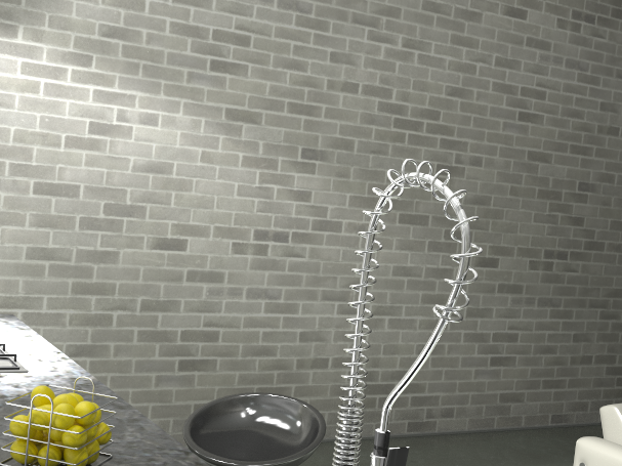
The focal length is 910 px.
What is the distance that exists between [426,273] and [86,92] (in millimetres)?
2637

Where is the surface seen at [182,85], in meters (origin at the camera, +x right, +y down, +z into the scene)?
(-0.73, -0.84, 5.08)

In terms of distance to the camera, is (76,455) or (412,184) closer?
(412,184)

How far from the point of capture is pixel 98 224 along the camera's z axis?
4.91 m

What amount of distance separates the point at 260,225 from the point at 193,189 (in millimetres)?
506

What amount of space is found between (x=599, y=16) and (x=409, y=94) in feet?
6.09

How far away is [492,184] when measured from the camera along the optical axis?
6424 mm

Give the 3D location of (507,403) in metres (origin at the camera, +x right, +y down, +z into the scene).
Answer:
(1.41, 1.22, 6.73)

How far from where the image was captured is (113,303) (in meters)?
5.01

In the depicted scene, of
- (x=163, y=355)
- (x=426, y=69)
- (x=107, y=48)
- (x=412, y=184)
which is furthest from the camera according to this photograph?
(x=426, y=69)

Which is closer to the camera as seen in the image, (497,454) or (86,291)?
(86,291)

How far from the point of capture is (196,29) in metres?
5.09

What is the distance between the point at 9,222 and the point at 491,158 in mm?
3348

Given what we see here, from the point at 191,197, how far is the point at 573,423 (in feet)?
12.1

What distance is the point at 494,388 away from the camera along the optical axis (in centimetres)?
665

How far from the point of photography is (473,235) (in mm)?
6386

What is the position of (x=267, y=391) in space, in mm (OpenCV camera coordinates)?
(-267, 973, 5625)

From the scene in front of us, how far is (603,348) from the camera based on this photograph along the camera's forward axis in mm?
7223

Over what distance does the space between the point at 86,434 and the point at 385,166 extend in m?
4.14

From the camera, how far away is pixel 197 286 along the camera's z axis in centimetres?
528

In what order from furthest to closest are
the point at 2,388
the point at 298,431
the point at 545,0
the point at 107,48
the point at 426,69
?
1. the point at 545,0
2. the point at 426,69
3. the point at 107,48
4. the point at 298,431
5. the point at 2,388

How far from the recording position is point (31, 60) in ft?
15.1
